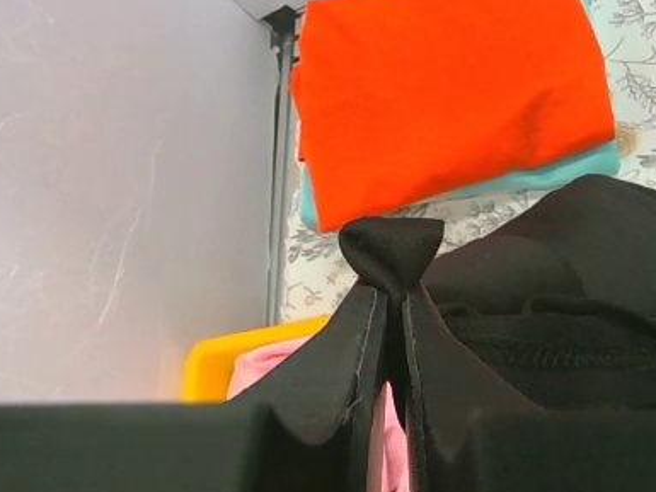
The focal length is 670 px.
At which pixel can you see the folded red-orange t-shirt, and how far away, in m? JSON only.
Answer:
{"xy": [454, 85], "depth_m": 0.461}

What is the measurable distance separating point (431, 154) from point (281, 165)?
24.9 centimetres

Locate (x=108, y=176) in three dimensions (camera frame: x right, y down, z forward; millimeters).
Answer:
(-159, -52, 504)

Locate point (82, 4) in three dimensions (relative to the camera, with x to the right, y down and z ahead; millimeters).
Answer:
(-185, -183, 515)

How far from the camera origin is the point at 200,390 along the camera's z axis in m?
0.515

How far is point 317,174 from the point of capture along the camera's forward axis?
0.482 m

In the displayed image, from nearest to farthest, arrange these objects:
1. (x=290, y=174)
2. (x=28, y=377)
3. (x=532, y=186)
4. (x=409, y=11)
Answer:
(x=28, y=377) → (x=532, y=186) → (x=409, y=11) → (x=290, y=174)

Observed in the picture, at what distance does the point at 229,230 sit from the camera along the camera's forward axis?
1.992 ft

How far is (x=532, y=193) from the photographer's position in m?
0.478

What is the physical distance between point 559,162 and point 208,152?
1.018 feet

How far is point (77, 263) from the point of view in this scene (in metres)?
0.465

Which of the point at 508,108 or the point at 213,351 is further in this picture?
the point at 213,351

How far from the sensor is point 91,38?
51.6 cm

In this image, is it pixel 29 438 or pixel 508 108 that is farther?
pixel 508 108

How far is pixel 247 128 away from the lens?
2.197 feet

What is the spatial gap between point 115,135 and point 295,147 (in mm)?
193

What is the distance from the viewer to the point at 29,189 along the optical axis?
0.446 meters

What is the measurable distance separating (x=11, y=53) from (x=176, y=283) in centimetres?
19.9
